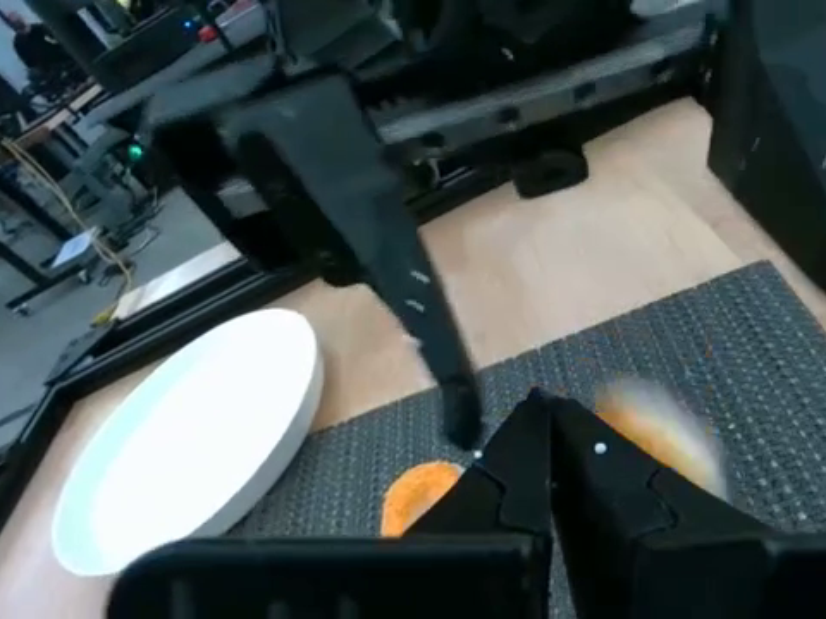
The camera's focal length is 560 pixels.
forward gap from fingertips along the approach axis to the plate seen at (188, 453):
21 cm
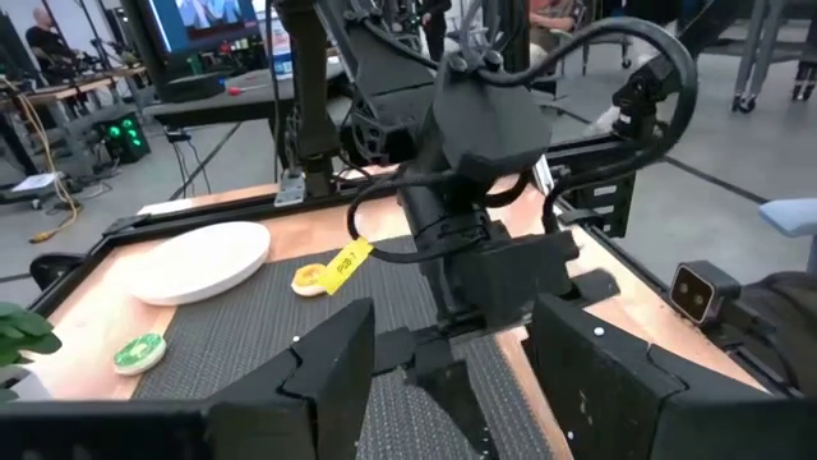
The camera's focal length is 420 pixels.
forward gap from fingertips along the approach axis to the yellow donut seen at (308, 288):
35 cm
